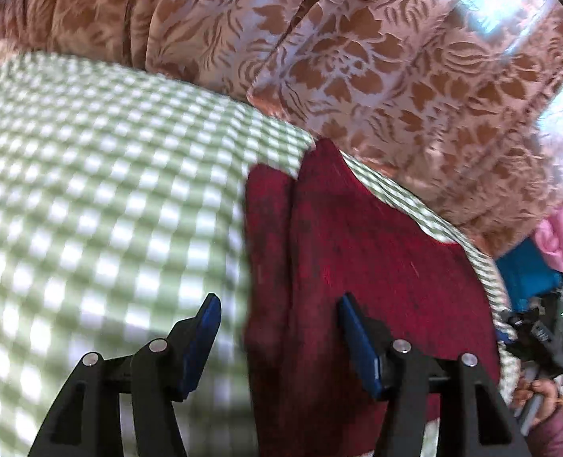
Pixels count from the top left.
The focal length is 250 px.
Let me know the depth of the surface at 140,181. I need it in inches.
6.7 in
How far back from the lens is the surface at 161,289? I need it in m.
0.132 m
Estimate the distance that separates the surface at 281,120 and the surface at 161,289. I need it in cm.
34.8 cm
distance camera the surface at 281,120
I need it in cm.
39.0 cm
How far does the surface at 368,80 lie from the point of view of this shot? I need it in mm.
332 mm
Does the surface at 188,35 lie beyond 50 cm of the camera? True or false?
false
